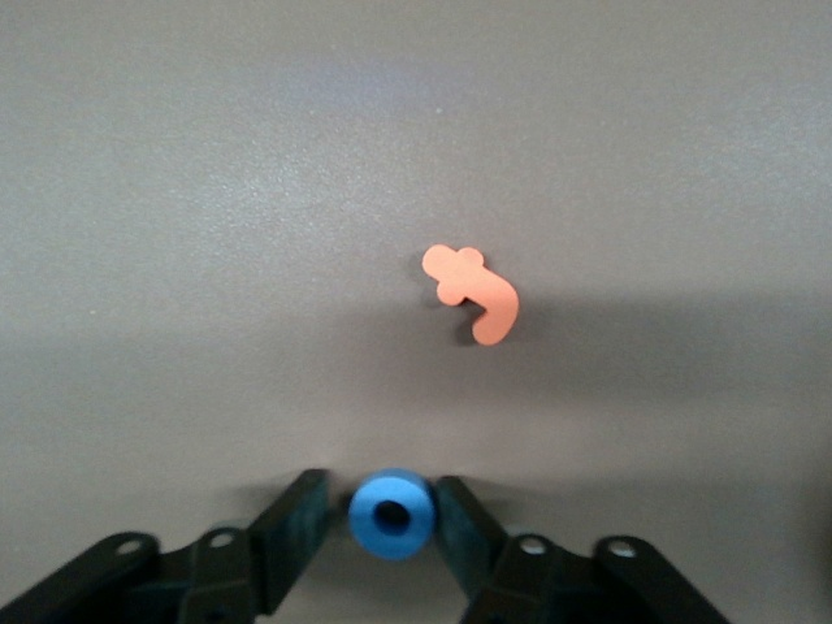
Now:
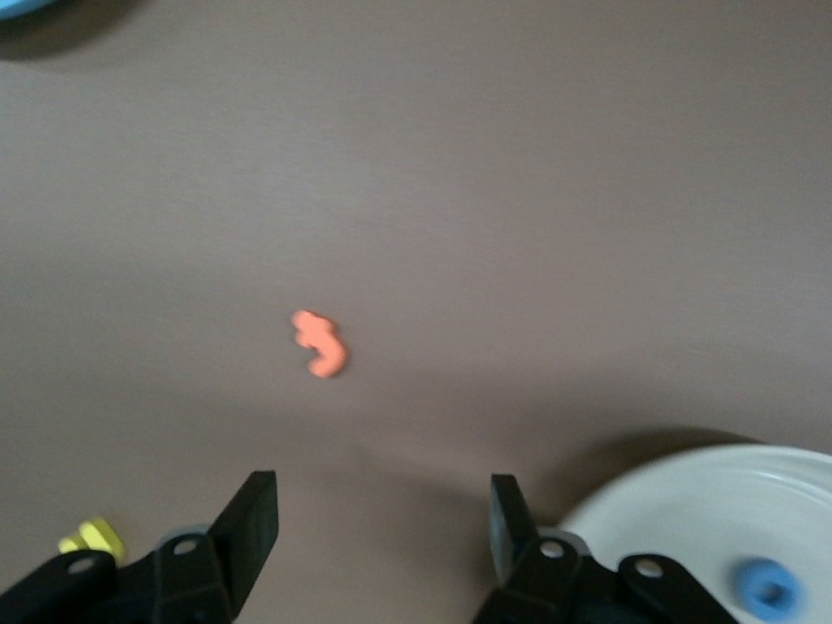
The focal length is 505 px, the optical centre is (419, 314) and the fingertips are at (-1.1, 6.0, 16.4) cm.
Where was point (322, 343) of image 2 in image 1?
[477, 289]
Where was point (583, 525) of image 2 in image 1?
out of view
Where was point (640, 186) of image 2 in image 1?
out of view
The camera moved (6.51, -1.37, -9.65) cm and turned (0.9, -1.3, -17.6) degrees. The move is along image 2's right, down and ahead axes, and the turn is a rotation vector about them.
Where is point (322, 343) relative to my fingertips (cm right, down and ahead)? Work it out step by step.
Same point in image 1: (477, 289)
Lens distortion: small
With the camera's turn undone = (477, 289) rotated by (-0.9, 1.3, 17.6) degrees = (492, 317)
Parallax in x = 492 - 322 = 170 px
Pixels from centre = 492 - 419 = 73 px
Depth = (focal length × move right - pixels from centre × move ahead) / parallax = (505 × 6.51 - 73 × (-9.65)) / 170 = (3287.55 - (-704.45)) / 170 = 3992 / 170 = 23.5 cm
Right of the camera = (x - centre x) × depth / focal length = (322 - 419) × 23.5 / 505 = -4.5 cm
Down from the camera = (y - centre y) × depth / focal length = (343 - 314) × 23.5 / 505 = 1.3 cm
Offset = (right, down, depth) - fingertips = (-4.5, 1.3, 23.5) - (-1.1, 6.0, 16.4) = (-3.4, -4.7, 7.1) cm
Between the fingers? no
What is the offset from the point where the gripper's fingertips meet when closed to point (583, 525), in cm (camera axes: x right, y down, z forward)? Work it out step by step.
Same point in image 1: out of view, so can't triangulate
Depth ≈ 21.3 cm
Right of the camera = (x - centre x) × depth / focal length = (583 - 419) × 21.3 / 505 = 6.9 cm
Down from the camera = (y - centre y) × depth / focal length = (525 - 314) × 21.3 / 505 = 8.9 cm
Offset = (right, down, depth) - fingertips = (6.9, 8.9, 21.3) - (-1.1, 6.0, 16.4) = (8.0, 2.9, 4.9) cm
Between the fingers? no
